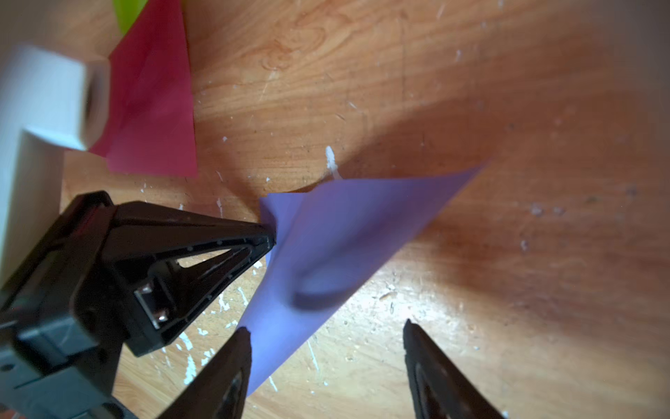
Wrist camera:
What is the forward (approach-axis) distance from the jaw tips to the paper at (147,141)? 15.5cm
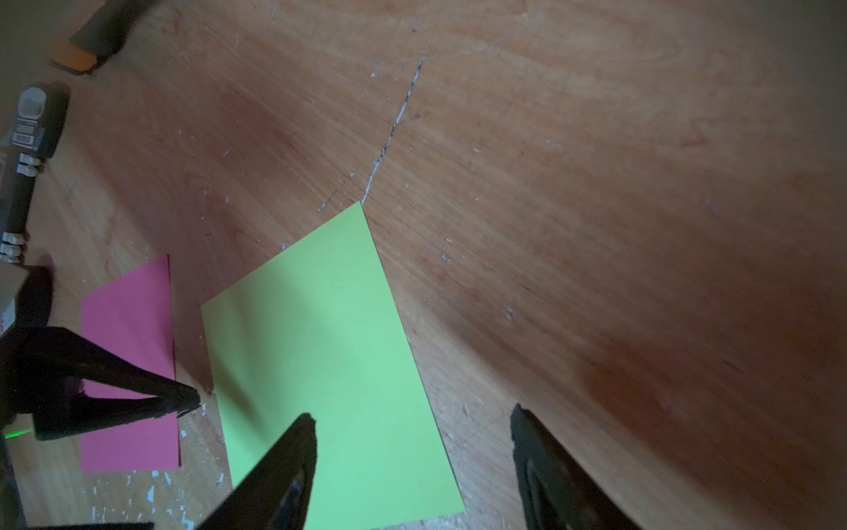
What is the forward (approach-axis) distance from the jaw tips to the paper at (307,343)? 7.3cm
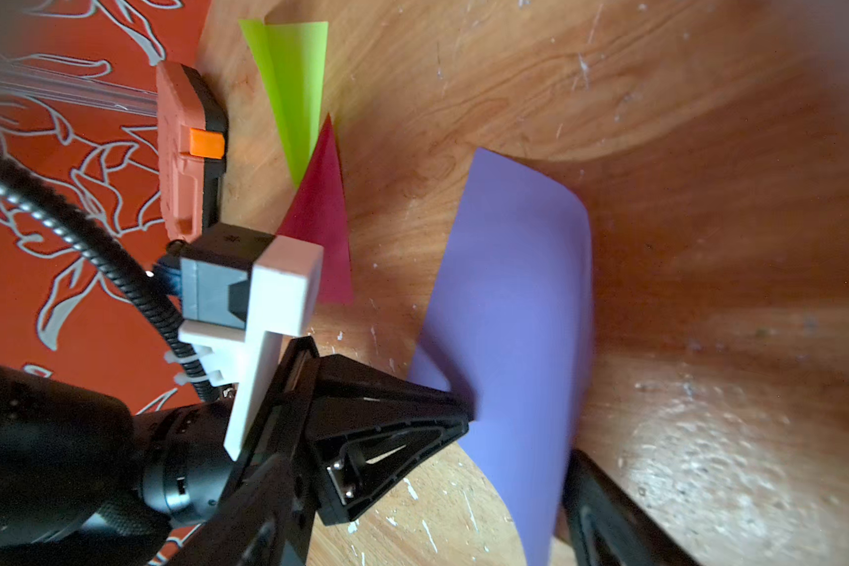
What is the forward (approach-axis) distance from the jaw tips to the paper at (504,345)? 7.2cm
